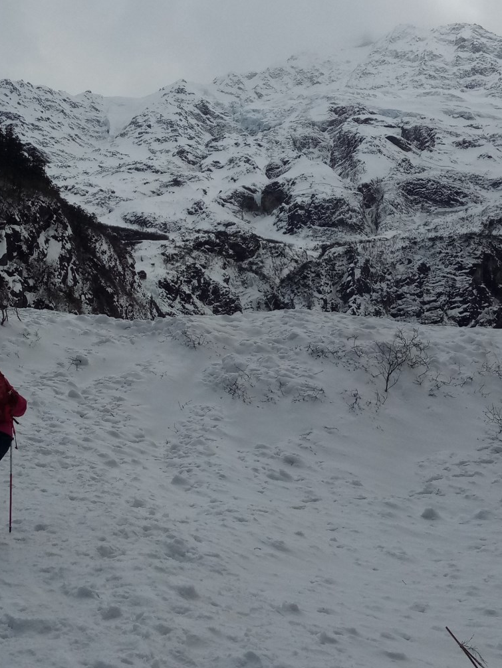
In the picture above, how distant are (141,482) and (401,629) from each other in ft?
14.2

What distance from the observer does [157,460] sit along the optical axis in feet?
36.5

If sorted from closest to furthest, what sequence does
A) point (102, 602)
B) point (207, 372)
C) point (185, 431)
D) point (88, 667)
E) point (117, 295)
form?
point (88, 667)
point (102, 602)
point (185, 431)
point (207, 372)
point (117, 295)

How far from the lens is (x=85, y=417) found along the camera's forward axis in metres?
12.6

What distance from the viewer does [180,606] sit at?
610 centimetres

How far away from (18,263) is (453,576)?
3646 cm

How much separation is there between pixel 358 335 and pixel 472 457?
17.0ft

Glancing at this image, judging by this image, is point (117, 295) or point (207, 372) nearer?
point (207, 372)

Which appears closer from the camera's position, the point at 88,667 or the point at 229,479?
the point at 88,667

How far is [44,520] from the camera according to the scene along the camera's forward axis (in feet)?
25.5

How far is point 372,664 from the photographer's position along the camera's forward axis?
5.80 m

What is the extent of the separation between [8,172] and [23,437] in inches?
1580

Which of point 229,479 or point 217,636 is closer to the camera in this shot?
point 217,636

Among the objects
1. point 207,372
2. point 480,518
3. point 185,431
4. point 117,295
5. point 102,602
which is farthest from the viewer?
point 117,295

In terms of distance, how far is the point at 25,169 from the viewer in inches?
1921

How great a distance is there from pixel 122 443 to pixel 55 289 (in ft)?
103

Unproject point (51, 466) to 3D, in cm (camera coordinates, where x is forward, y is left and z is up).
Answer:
(996, 289, -192)

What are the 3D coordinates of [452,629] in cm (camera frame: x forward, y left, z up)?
(695, -184, -276)

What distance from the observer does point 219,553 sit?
768 cm

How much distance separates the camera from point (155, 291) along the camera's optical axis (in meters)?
77.7

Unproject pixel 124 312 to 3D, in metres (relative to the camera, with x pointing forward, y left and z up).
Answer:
(48.35, 8.87, 1.51)

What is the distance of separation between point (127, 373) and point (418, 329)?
7.21 metres

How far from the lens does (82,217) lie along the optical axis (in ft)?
186
